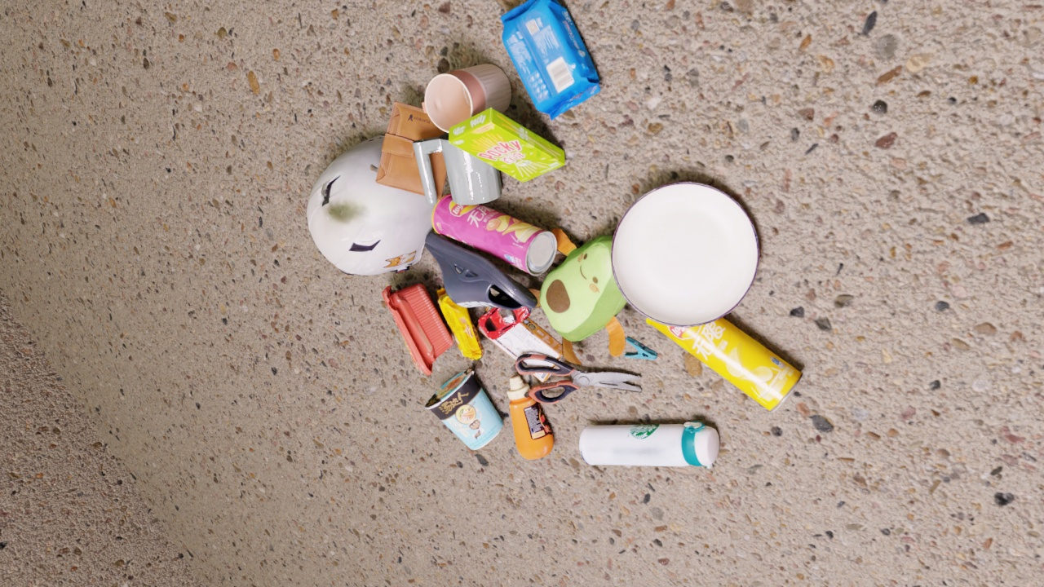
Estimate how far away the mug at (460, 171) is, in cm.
114.4
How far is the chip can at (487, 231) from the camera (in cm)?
115.7
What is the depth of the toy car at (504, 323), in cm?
123.4
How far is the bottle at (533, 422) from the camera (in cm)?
131.9
